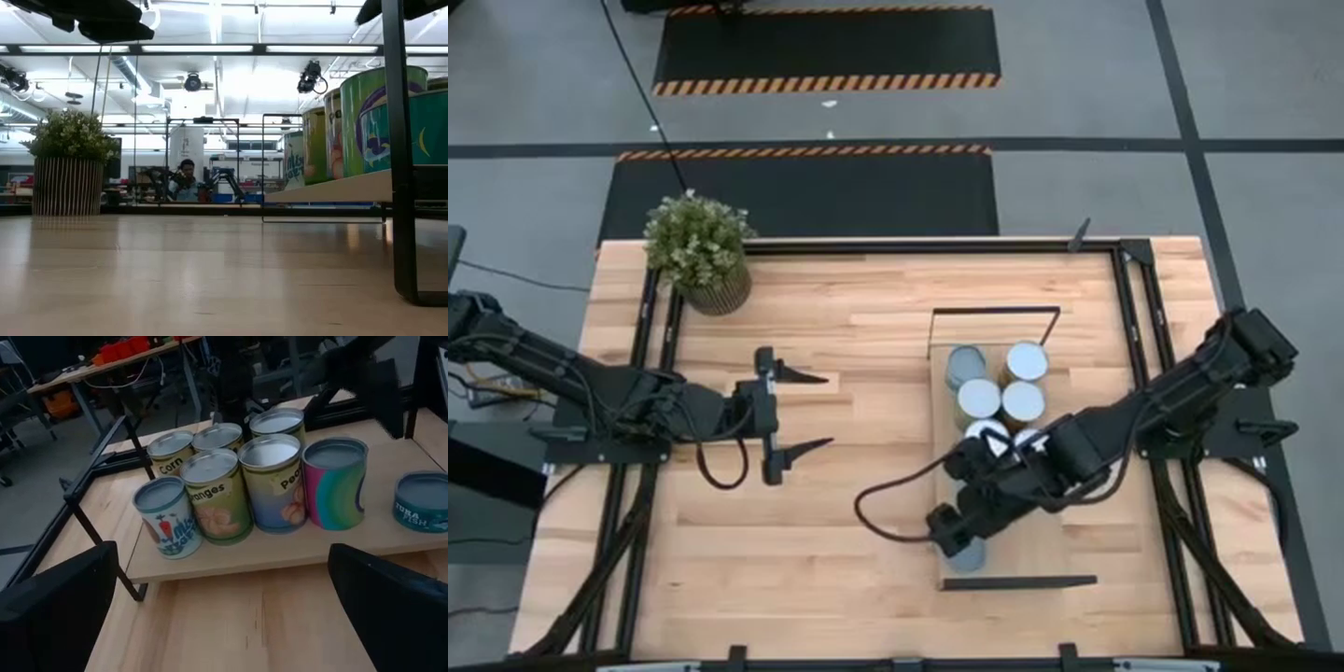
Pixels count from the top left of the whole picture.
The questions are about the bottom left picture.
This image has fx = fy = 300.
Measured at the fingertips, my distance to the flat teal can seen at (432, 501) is 295mm.
